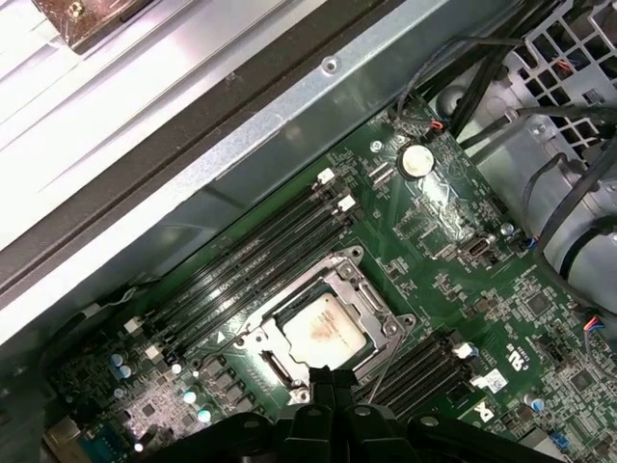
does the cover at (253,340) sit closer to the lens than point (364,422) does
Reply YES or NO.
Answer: NO
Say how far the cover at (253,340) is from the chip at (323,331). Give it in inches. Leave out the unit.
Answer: 1.8
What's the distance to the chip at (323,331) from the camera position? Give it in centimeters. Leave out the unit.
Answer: 23.8
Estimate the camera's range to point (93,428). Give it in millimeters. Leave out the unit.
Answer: 242
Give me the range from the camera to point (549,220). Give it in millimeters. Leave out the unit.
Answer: 206
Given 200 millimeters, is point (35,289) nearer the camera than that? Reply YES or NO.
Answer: YES
